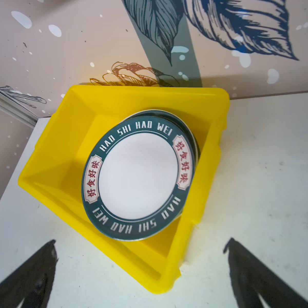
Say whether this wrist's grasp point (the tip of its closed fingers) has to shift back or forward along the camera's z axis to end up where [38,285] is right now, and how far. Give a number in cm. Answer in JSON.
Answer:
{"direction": "back", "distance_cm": 1.9}

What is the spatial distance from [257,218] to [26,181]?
423 millimetres

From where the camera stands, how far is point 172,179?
0.247 m

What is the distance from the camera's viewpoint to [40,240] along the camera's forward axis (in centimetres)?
39.1

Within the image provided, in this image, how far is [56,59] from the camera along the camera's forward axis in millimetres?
369

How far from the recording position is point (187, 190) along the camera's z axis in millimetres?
220

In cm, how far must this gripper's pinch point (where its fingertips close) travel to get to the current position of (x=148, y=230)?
12.9

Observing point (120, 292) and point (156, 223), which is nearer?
point (156, 223)

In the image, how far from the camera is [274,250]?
0.233 m

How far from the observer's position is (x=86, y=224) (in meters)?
0.252

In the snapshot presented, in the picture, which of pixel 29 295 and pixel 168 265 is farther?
pixel 168 265

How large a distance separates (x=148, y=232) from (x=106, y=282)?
16.2 cm

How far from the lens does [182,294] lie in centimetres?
25.3

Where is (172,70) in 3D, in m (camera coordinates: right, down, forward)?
(0.034, -0.151, 0.334)

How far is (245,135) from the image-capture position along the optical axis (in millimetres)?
302

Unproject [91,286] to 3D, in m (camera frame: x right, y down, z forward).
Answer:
(-0.113, 0.221, 0.305)

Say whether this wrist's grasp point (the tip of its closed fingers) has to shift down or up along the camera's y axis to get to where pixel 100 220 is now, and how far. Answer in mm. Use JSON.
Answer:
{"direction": "down", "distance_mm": 40}

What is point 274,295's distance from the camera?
0.217ft

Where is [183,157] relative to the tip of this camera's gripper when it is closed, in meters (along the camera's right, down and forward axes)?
(0.048, -0.045, 0.151)

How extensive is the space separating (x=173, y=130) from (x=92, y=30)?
0.221 metres

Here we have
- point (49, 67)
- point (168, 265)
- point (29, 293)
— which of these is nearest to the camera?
point (29, 293)

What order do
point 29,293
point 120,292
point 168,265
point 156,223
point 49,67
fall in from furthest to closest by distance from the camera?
point 49,67 > point 120,292 > point 156,223 > point 168,265 > point 29,293

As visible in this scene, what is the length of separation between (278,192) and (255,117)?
12.1 cm

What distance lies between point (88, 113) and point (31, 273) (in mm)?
429

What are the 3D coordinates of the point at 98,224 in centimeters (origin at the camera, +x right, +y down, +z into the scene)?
(-7.9, 9.2, 23.8)

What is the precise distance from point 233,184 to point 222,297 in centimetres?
14.3
